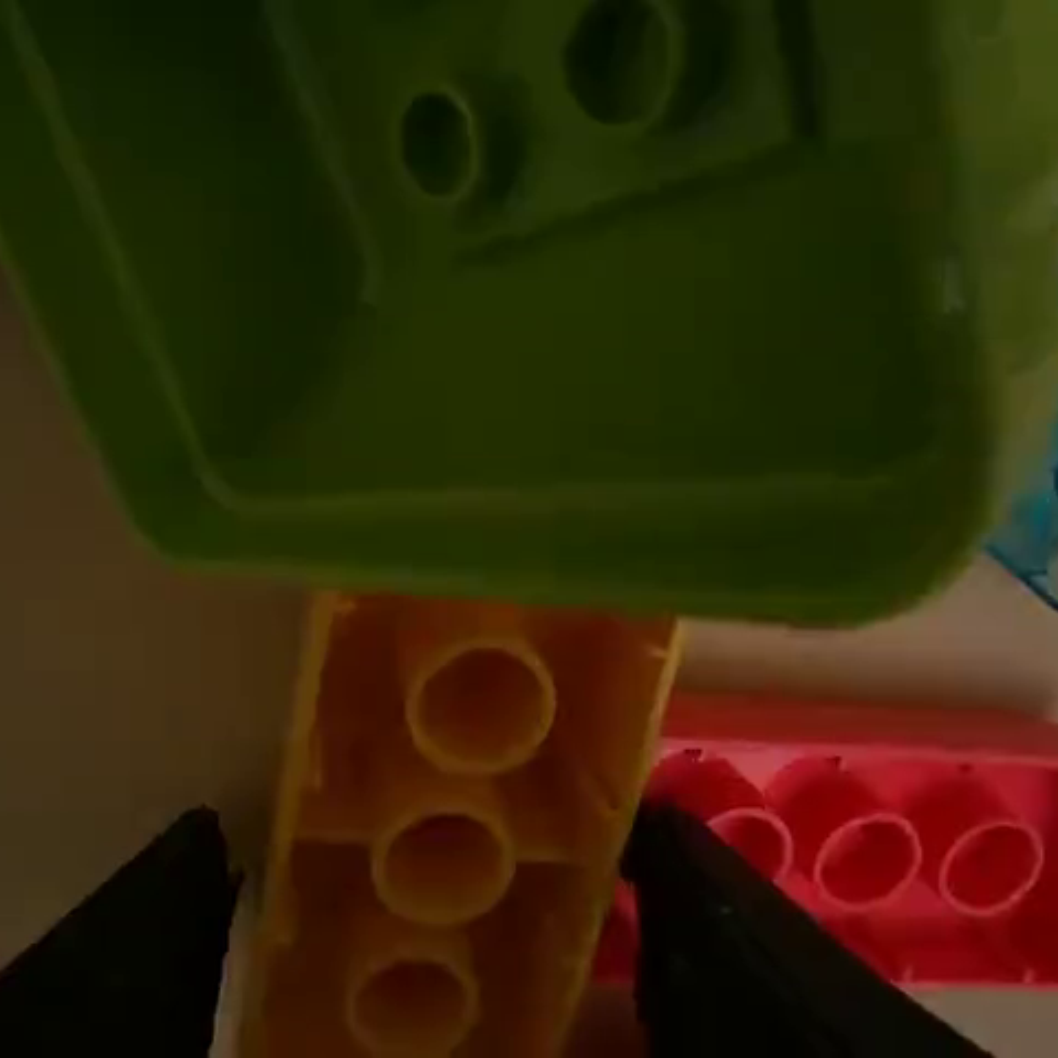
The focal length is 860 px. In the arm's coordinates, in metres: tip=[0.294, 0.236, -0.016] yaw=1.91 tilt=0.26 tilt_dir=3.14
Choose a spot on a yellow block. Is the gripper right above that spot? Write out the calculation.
Yellow block: pixel (446, 867)
Spot straight below the gripper: (435, 849)
Offset right in the picture ≈ 0.000 m
Offset up in the picture ≈ 0.006 m (measured in the arm's xy plane; from this camera angle, the point appears below the landing spot)
Picture right, in the arm's axes = (cos(yaw), sin(yaw)) = (cos(1.91), sin(1.91)) = (-0.333, 0.943)
Picture up, in the arm's axes = (-sin(yaw), cos(yaw)) = (-0.943, -0.333)
Move = offset right × picture right + offset up × picture up = 0.000 × (-0.333, 0.943) + 0.006 × (-0.943, -0.333) = (-0.006, -0.002) m
Goal = tip + move = (0.294, 0.236) + (-0.006, -0.002) = (0.288, 0.234) m
Distance to move = √((-0.006)² + (-0.002)²) = 0.006 m
Lined up (within 0.02 m)? 0.006 < 0.02, so yes
